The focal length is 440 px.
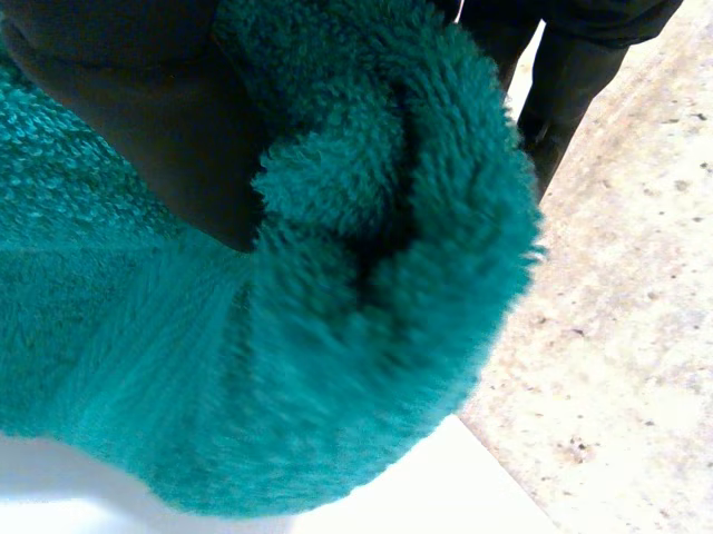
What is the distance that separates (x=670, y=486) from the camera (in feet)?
1.32

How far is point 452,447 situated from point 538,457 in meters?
0.11

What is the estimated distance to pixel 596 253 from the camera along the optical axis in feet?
1.59

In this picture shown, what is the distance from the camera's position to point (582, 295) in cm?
48.3

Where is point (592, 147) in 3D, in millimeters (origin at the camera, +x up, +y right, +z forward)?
(138, 285, 518)

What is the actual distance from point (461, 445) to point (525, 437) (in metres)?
0.08

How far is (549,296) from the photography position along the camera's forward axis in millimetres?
501

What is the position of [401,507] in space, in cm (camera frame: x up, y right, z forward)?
(-15.2, 3.0, 27.0)

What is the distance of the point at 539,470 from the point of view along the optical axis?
0.46m

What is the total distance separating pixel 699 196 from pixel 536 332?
0.21 metres

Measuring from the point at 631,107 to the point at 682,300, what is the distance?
0.758ft

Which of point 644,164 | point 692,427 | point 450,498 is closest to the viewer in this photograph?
point 450,498

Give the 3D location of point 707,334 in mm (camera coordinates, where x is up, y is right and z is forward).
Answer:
(-68, 339, 415)

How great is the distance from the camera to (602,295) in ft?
1.55

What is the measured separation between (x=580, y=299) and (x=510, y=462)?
0.20m

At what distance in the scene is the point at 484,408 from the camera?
19.97 inches

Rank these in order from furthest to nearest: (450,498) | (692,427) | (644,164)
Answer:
(644,164)
(692,427)
(450,498)

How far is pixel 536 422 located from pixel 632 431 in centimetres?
8.9

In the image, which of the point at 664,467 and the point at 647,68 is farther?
the point at 647,68

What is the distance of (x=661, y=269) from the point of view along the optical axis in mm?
449

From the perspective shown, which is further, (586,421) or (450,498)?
(586,421)

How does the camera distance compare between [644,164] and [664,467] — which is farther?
[644,164]

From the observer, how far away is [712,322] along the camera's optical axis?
41.6 centimetres
